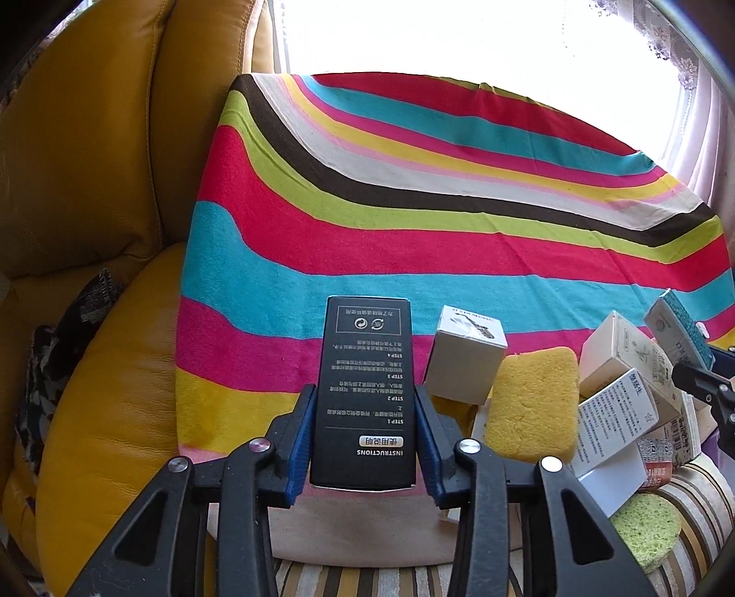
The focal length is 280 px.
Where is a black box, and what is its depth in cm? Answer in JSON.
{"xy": [365, 391], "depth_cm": 10.3}
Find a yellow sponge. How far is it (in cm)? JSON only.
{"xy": [533, 404], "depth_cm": 11.4}
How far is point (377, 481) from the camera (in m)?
0.086
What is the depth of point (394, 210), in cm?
30.1
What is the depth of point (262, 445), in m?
0.074
